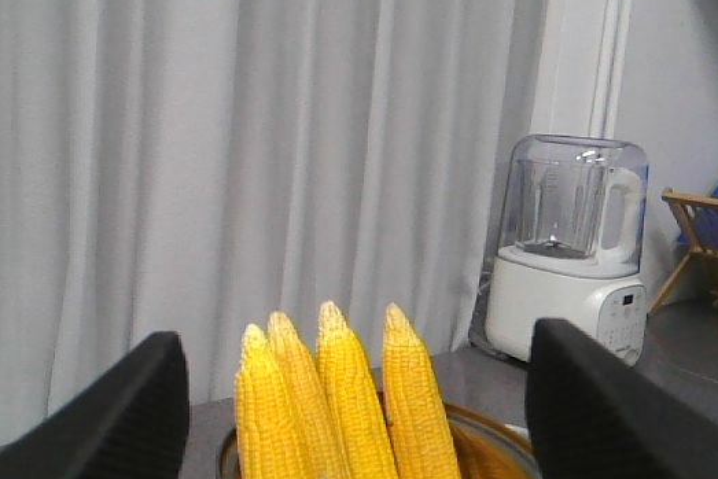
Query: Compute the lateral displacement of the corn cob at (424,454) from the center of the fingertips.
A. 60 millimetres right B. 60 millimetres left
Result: A. 60 millimetres right
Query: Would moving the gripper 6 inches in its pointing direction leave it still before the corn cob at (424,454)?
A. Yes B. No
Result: A. Yes
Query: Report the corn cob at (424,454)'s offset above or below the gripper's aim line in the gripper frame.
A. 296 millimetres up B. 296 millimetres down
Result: B. 296 millimetres down
